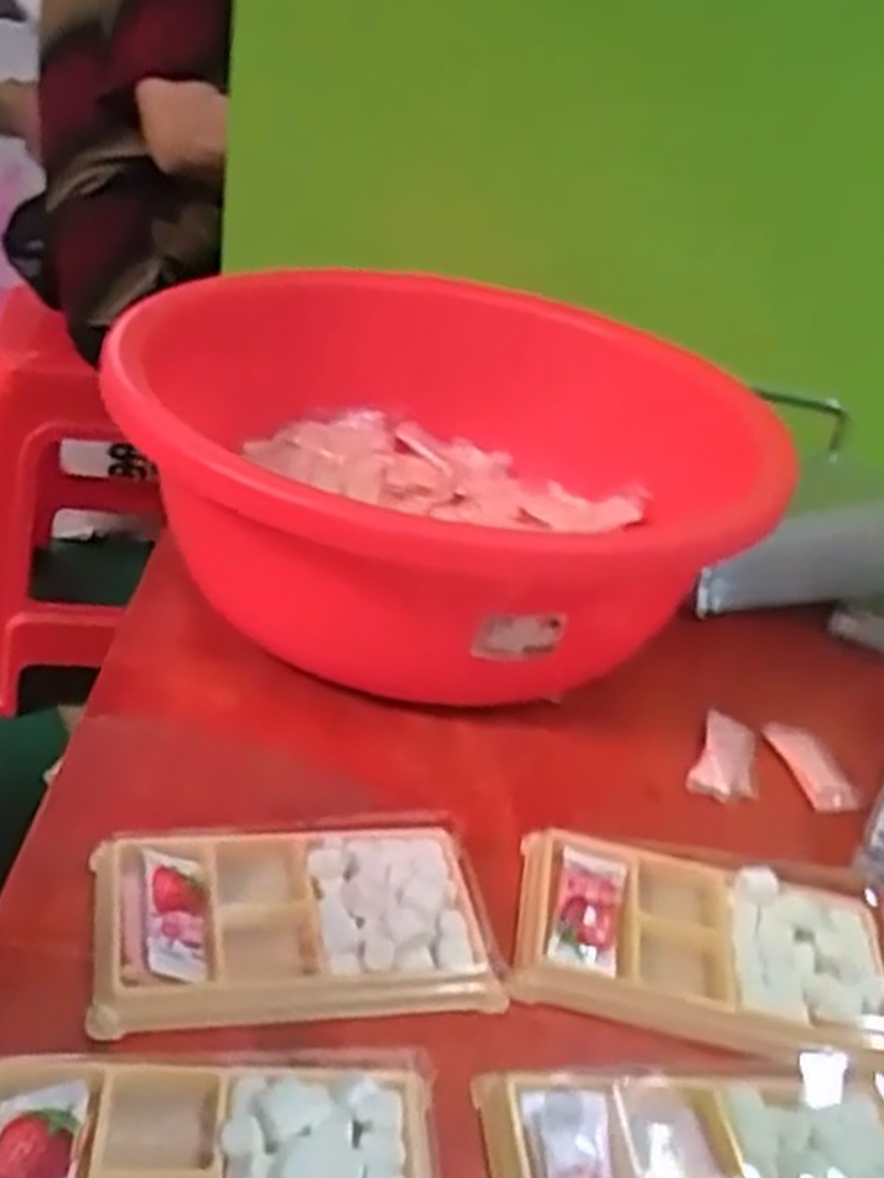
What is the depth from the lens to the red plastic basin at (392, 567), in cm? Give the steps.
Edge pixels: (101, 372), (788, 507)
Real span parallel to the image plane ≈ 35.5 cm
Span in pixels = √((788 − 101)² + (507 − 372)²) = 700 px
Focal length ≈ 1140 px
Distance = focal length × real span ÷ span in pixels = 1140 × 35.5 ÷ 700 = 57.8 cm
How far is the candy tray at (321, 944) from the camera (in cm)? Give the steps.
Edge pixels: (92, 939), (483, 911)
Real span parallel to the image plane ≈ 13.9 cm
Span in pixels = √((483 − 92)² + (939 − 911)²) = 392 px
Distance = focal length × real span ÷ span in pixels = 1140 × 13.9 ÷ 392 = 40.4 cm
